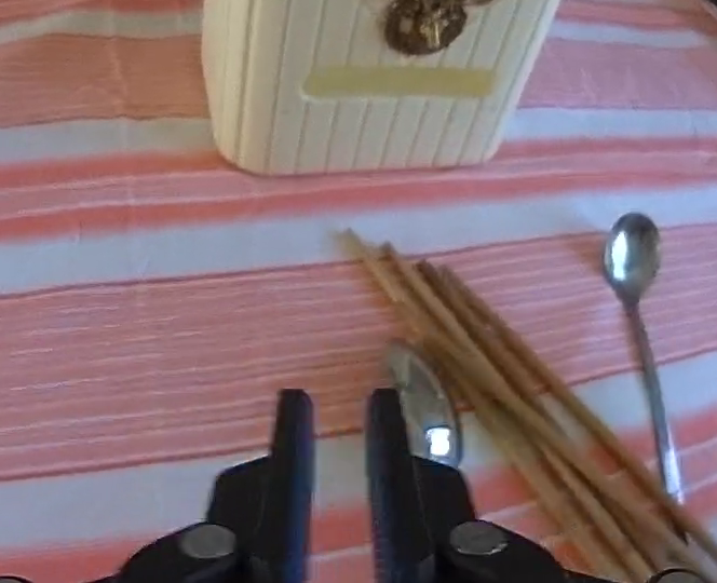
> What's the camera depth reading for pixel (27, 21)? Roughly is fine.
~36 cm
> How much greater is the camera distance to pixel (549, 96) than to pixel (163, 114)? Roughly is fine.
~8 cm
> Checking: how far is pixel (698, 181) from my camera right now? Roughly is fine.
~39 cm
